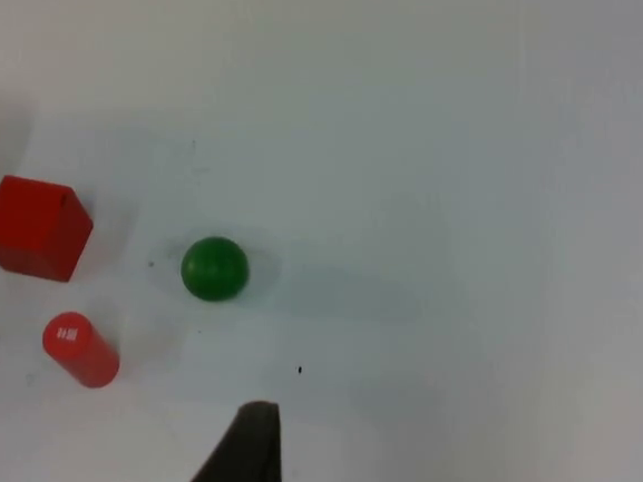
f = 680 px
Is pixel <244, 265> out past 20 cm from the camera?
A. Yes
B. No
A. Yes
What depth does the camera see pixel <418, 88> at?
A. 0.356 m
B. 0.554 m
B. 0.554 m
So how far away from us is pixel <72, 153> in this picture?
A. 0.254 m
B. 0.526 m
B. 0.526 m
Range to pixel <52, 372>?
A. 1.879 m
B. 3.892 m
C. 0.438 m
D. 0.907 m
C. 0.438 m
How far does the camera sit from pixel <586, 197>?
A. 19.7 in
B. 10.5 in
A. 19.7 in
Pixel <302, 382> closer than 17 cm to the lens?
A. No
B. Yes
A. No
